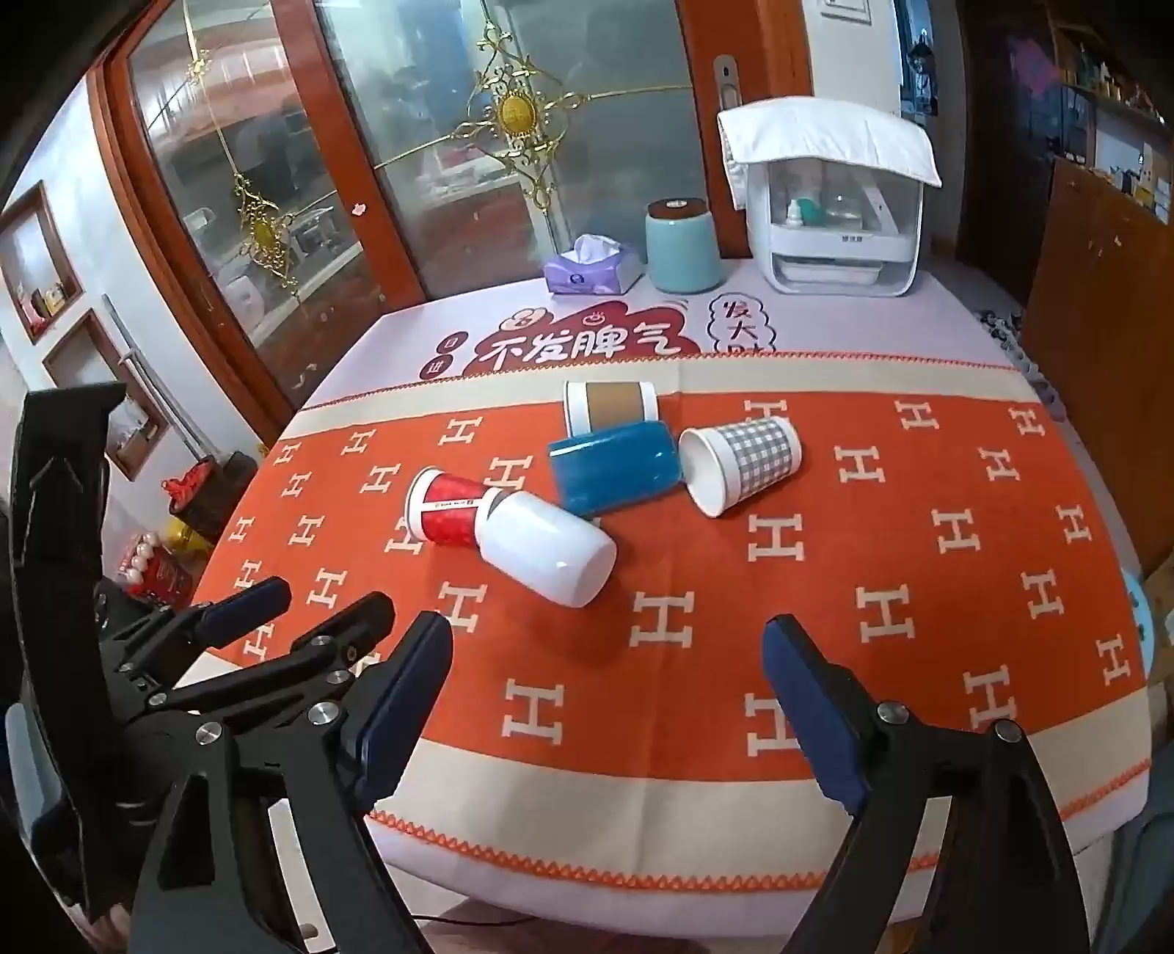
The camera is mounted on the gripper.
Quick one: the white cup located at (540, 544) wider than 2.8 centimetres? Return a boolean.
true
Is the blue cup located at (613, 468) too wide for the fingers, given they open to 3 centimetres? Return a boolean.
true
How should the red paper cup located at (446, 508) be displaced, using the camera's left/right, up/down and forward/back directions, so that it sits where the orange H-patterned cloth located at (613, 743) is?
right: 14.1 centimetres; down: 16.1 centimetres; back: 8.7 centimetres
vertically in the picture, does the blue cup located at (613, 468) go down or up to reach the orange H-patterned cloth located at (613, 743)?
down
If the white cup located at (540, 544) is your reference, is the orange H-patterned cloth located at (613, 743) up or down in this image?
down
